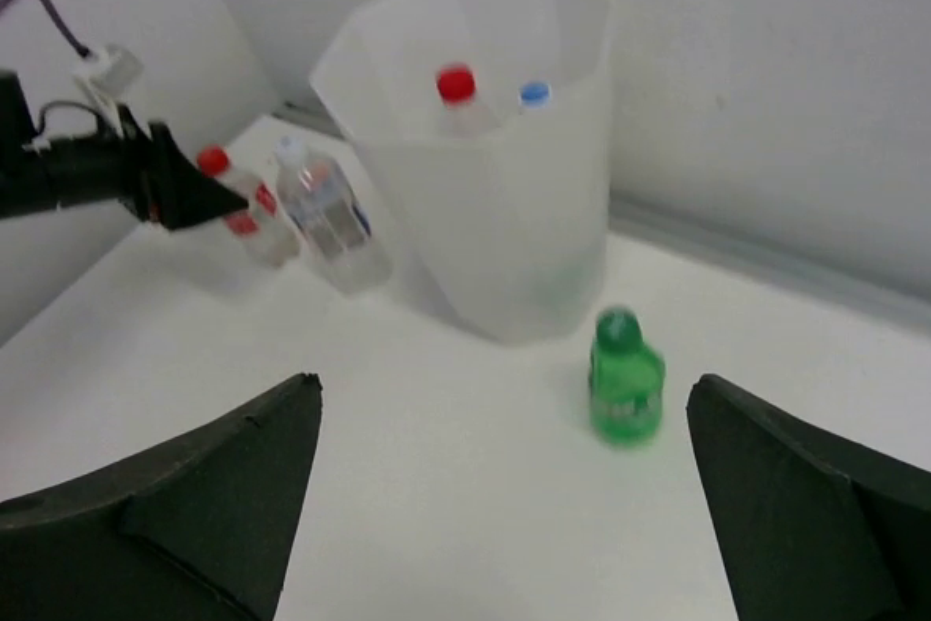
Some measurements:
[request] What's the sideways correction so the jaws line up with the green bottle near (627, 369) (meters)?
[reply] 0.084 m right.
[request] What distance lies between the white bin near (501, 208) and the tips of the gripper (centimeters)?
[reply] About 28.5 cm.
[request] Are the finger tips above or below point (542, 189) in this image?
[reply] Below.
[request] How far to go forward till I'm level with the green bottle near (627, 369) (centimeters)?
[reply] About 16.9 cm.
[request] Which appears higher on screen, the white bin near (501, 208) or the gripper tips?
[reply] The white bin near (501, 208).
